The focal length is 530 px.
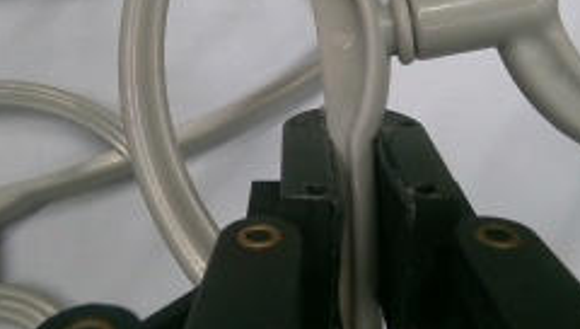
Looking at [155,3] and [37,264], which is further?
[37,264]

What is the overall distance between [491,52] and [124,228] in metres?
0.16

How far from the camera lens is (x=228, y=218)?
193 millimetres

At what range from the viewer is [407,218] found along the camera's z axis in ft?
0.23

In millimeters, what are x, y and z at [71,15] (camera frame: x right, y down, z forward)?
(-89, -61, 210)

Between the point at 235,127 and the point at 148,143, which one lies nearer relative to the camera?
the point at 148,143

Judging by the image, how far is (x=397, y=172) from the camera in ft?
0.26

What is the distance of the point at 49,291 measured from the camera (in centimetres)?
18.1

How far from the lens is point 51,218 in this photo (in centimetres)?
18.8

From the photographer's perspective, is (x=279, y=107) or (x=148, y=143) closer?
(x=148, y=143)

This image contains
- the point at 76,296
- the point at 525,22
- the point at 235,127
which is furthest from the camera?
the point at 235,127

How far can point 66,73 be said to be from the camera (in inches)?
8.01

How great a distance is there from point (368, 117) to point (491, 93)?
0.497 feet

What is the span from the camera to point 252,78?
0.686ft

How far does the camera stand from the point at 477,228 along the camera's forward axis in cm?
7.1

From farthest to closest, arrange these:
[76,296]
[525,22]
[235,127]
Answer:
[235,127] > [76,296] > [525,22]

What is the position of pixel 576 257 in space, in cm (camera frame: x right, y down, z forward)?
(10.7, 3.5, 19.7)

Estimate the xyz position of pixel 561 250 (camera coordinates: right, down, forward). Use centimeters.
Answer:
(10.2, 3.2, 19.7)

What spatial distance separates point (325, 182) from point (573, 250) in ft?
0.53

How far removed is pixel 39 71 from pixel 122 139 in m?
0.05

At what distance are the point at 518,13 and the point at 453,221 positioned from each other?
0.03 meters

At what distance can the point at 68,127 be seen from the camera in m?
0.20

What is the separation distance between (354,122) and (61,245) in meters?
0.14
